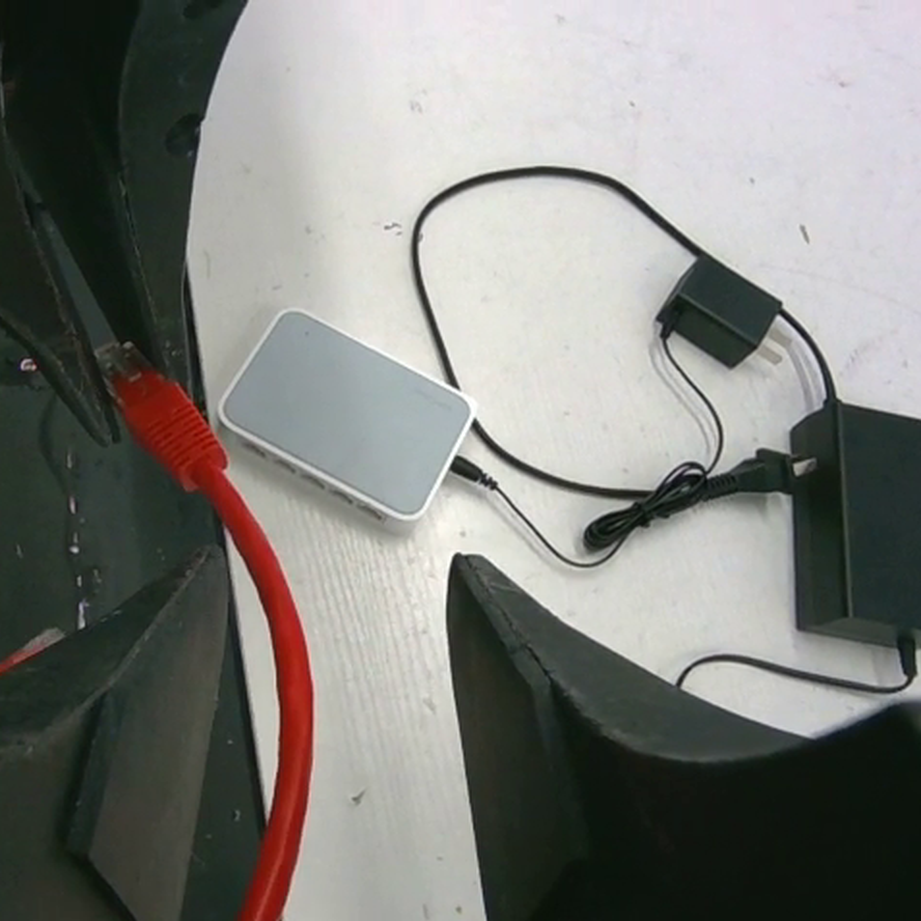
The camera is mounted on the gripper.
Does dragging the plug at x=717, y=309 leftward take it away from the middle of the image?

no

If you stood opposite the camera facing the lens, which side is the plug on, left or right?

left

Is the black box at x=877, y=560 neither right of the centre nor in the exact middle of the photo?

no

